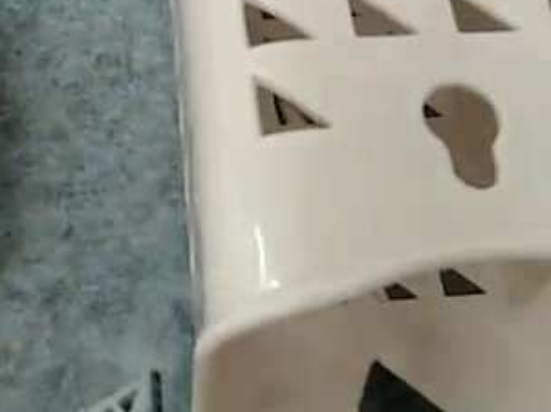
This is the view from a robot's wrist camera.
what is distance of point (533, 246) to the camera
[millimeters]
109 millimeters
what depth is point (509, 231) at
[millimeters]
109 millimeters
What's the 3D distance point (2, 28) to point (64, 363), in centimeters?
7.9 centimeters
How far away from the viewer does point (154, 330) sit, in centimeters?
17.3 centimeters
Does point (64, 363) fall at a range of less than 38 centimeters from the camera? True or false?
true
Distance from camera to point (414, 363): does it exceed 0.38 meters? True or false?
false
